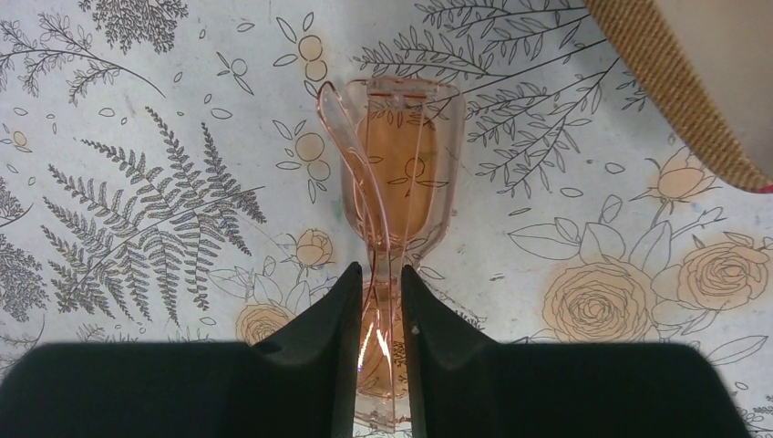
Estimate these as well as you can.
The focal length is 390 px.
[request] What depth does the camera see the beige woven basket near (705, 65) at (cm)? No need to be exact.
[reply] ~8 cm
